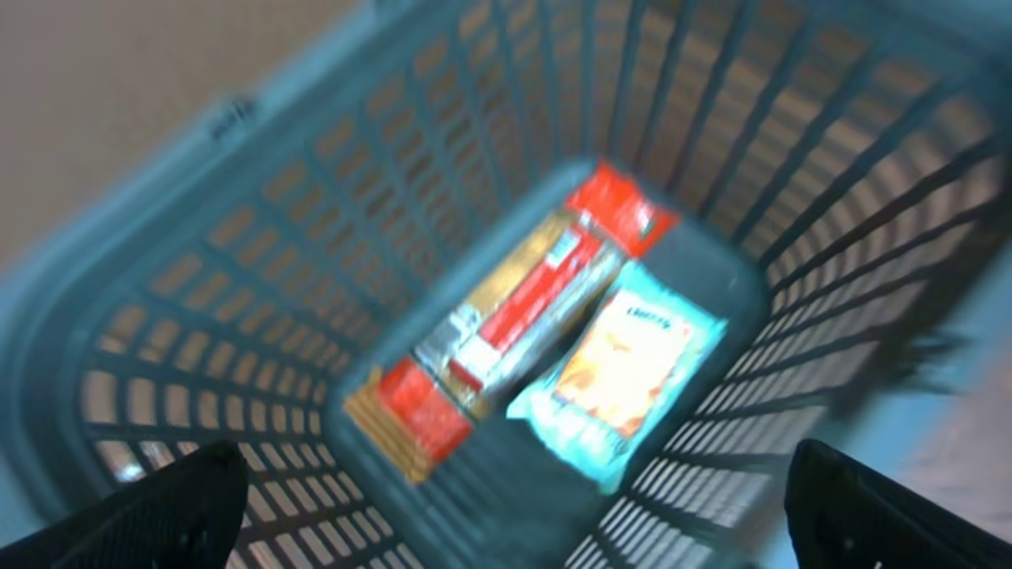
Input: Tell me if the pale blue packet would slide into a 3cm opening without touching the sides.
Output: No
Input: So how far away from us is the pale blue packet in this picture (cm)? No need to be exact. Use a full sentence.
Output: The estimated depth of the pale blue packet from the camera is 29cm.
Input: What is the longest measurement of the pale blue packet (cm)? No need to be exact. Use a full sentence.
Output: At its longest, the pale blue packet measures roughly 12cm.
